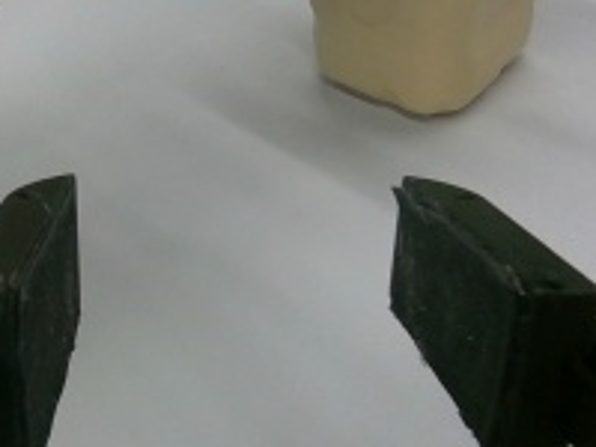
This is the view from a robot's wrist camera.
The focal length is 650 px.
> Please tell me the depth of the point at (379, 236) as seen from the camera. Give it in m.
~0.266 m.
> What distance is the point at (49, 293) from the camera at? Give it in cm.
~7.9 cm.
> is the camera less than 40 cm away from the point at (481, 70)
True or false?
True.
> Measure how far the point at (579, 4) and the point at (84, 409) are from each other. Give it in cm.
~31.1 cm.
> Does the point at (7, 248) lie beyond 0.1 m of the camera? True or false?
False.
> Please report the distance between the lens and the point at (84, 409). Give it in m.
~0.225 m.
